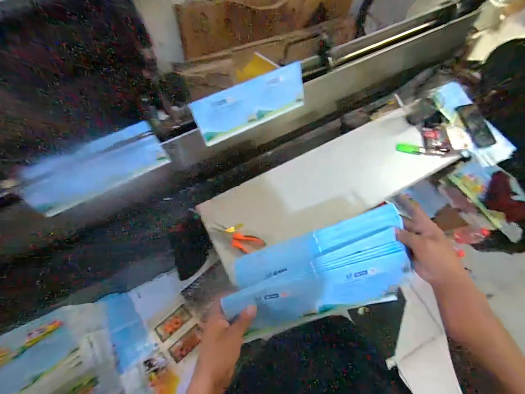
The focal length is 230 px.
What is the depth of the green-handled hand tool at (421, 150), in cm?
74.9
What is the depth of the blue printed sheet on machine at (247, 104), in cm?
60.7
